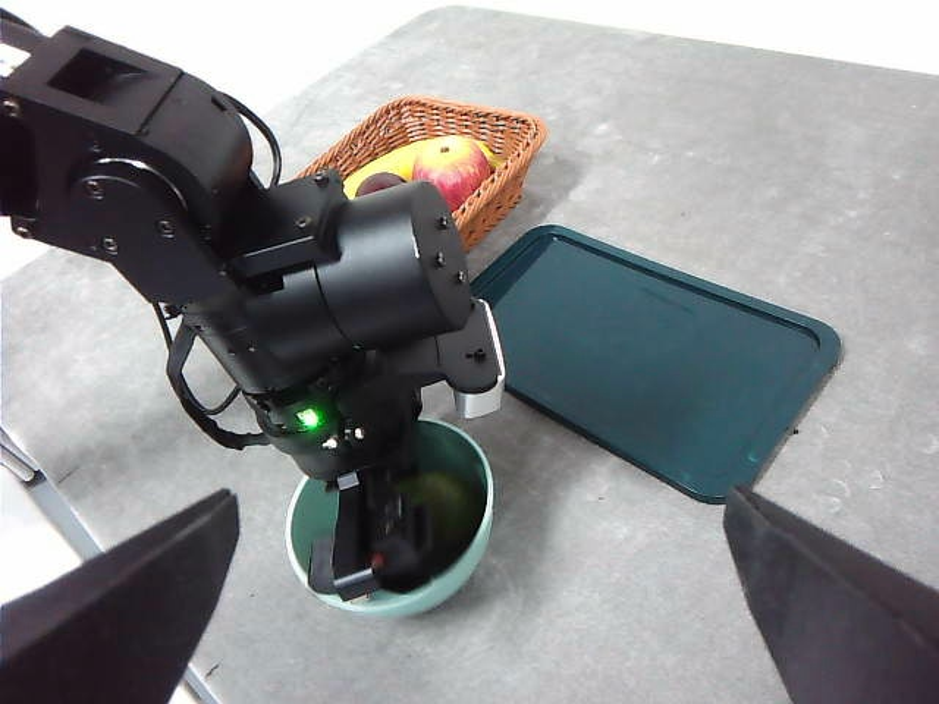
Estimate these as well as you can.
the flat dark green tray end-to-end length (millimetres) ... 271
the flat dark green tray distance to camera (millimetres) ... 469
